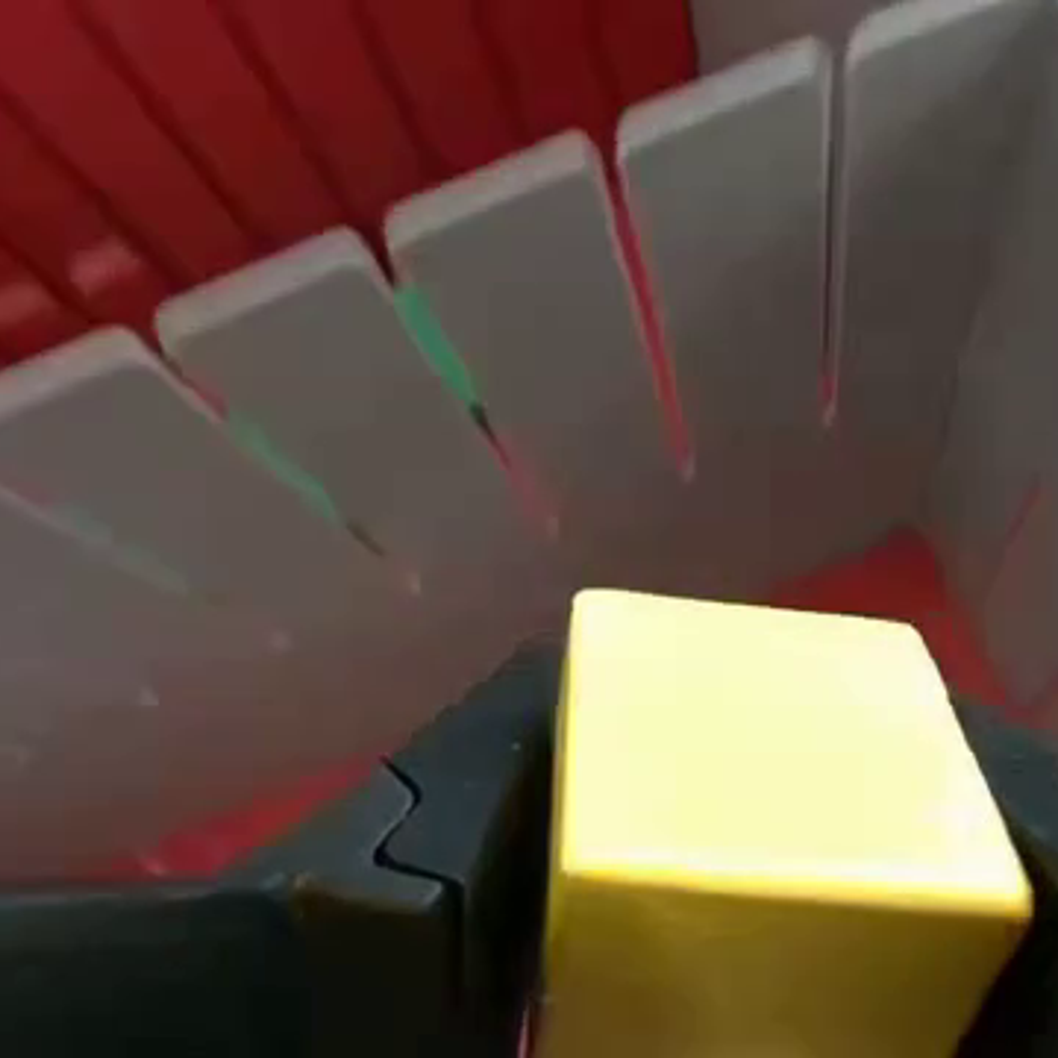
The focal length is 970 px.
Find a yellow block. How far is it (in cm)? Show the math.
Position in the image: (789, 883)
Opposite edges: (552, 822), (1013, 852)
Apparent size = sqrt((1013 - 552)^2 + (852 - 822)^2) = 462 px
Physical size ≈ 3.2 cm
Distance from the camera = focal length * physical size / apparent size = 970 * 3.2 / 462 = 6.7 cm
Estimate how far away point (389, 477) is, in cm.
17.5
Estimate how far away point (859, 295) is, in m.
0.176
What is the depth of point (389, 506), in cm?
18.3
